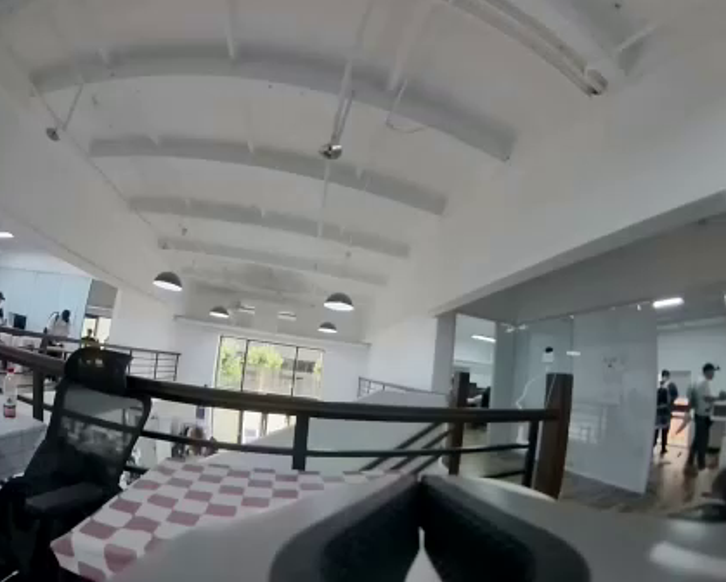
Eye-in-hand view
Which one's nearer, the point at [591, 364] or the table at [193, 501]? If something is missing from the image, reply "None".
The nearer one is the table at [193, 501].

Between the point at [501, 413] and the point at [439, 437], what's the distance (cm)?
Around 162 centimeters.

